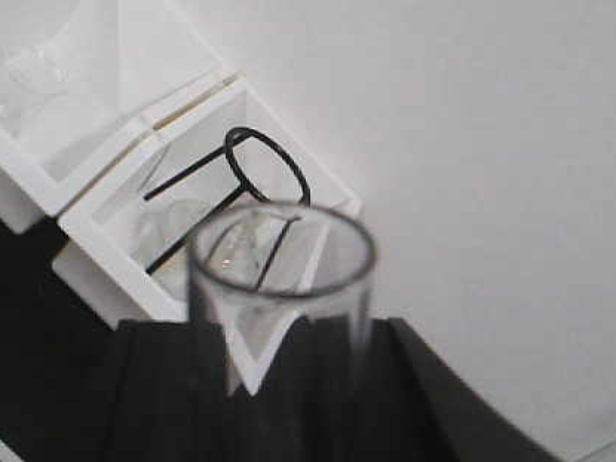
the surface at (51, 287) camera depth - 490 millimeters.
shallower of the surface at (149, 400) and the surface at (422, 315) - The surface at (149, 400).
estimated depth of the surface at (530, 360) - 677 millimeters.
